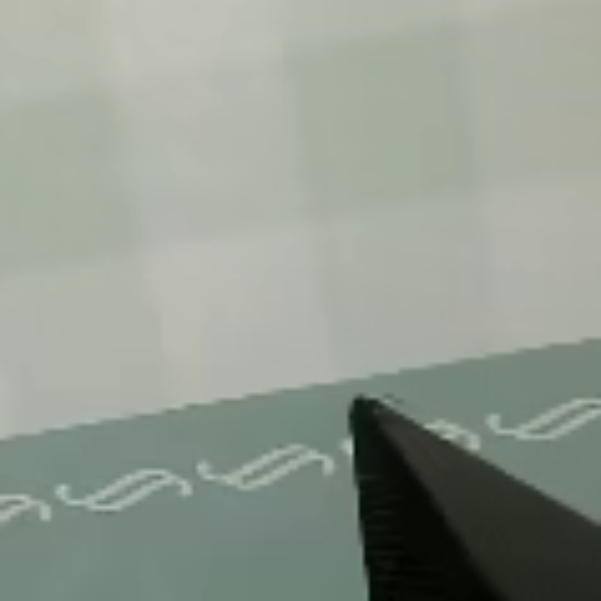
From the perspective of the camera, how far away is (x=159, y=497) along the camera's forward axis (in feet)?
0.961

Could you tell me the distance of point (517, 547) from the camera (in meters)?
0.089

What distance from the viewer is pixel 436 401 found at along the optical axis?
29.1 cm

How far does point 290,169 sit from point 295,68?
23mm

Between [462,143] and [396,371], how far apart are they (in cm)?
5.5

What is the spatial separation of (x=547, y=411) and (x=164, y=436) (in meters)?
0.090

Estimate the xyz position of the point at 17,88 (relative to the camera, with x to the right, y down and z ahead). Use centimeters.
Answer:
(-6.3, -4.8, 26.7)

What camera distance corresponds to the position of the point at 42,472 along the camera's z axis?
11.40 inches

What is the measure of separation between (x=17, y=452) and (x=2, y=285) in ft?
0.135

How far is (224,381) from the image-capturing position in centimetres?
28.7

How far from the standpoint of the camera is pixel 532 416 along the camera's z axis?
29.4cm

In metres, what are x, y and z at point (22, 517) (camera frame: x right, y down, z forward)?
(-0.067, 0.053, 0.292)

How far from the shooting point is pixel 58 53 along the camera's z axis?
0.873 ft

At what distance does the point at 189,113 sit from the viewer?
0.271m

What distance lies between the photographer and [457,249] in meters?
0.283

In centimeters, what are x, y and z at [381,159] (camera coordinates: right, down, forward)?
(1.8, -3.2, 27.7)

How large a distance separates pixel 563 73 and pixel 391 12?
4.0cm

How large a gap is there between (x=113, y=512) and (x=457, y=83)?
129 millimetres
